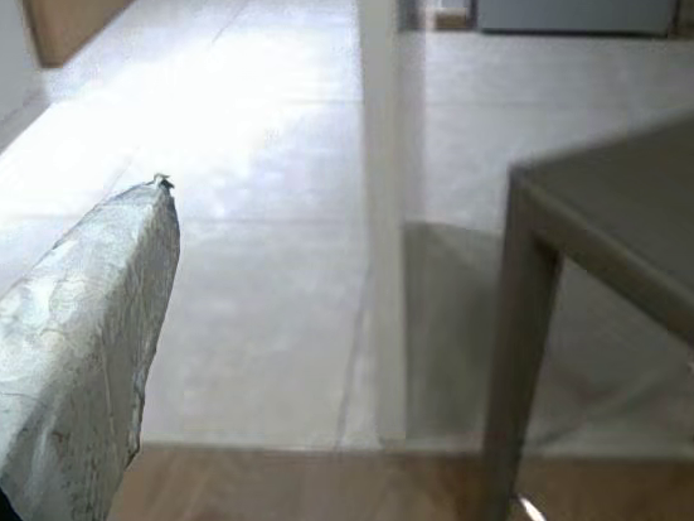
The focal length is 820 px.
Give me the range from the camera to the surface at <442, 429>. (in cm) 118.1 centimetres
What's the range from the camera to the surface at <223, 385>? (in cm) 128.7 centimetres
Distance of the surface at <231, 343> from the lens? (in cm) 136.6 centimetres
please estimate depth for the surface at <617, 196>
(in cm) 62.6 centimetres
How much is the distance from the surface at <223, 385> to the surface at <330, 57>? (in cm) 134.2 centimetres
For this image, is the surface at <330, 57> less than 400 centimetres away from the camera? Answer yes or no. yes
